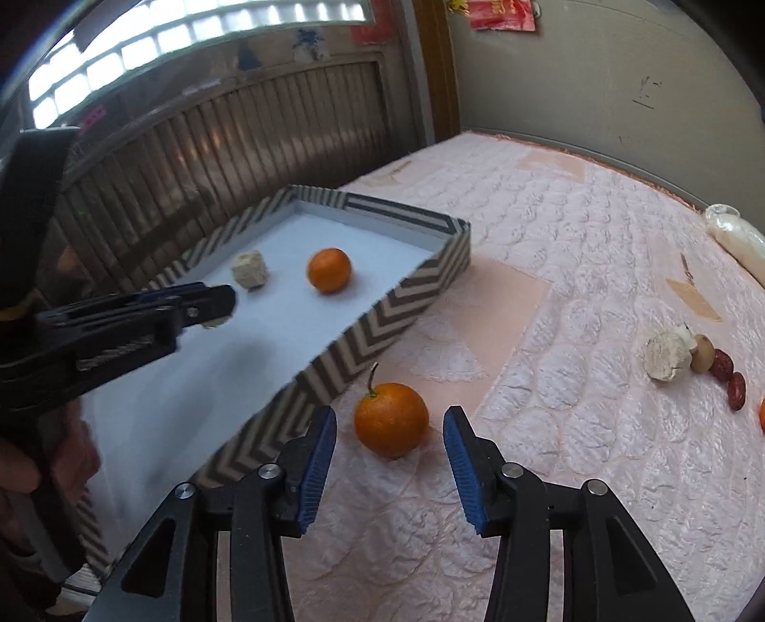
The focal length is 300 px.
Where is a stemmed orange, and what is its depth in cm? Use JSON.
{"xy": [391, 419], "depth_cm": 11.3}
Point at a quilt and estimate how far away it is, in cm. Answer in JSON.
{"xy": [574, 249], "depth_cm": 20.4}
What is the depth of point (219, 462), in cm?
10.6
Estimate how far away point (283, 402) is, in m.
0.12
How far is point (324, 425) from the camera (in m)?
0.10
